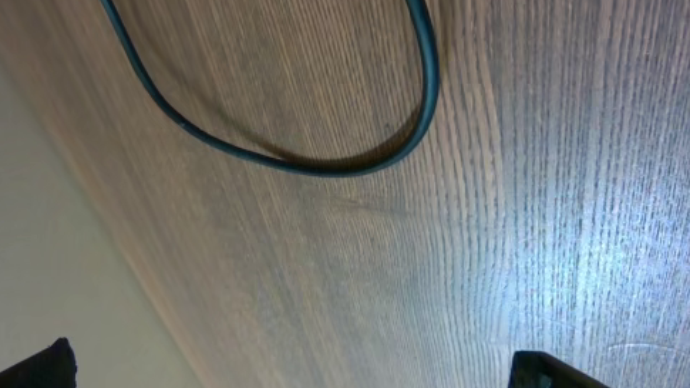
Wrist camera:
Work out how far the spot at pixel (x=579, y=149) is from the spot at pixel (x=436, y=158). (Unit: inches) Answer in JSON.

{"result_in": 2.1}

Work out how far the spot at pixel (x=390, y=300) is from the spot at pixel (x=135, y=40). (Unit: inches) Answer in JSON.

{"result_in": 8.1}

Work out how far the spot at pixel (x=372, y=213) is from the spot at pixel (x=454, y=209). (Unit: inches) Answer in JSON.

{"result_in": 1.7}

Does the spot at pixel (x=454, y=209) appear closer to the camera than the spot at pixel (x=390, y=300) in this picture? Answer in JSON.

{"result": true}

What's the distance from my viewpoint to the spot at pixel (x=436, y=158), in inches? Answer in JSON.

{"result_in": 7.7}

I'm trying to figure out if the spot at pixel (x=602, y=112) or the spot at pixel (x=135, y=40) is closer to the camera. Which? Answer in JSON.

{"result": "spot at pixel (x=602, y=112)"}

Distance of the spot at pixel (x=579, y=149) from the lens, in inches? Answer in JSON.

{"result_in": 6.5}

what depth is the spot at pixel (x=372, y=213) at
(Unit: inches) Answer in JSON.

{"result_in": 9.2}

